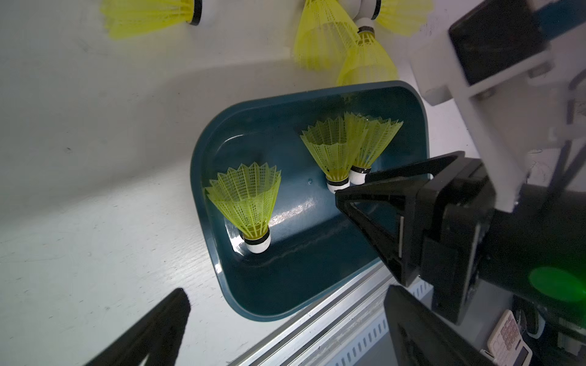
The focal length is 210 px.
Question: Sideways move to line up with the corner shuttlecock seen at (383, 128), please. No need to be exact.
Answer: Right 9cm

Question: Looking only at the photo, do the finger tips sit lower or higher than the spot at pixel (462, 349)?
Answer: Higher

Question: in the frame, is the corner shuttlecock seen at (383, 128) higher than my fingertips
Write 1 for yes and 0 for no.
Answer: 1

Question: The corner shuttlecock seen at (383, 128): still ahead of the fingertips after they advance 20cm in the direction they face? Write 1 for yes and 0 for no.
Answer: 0

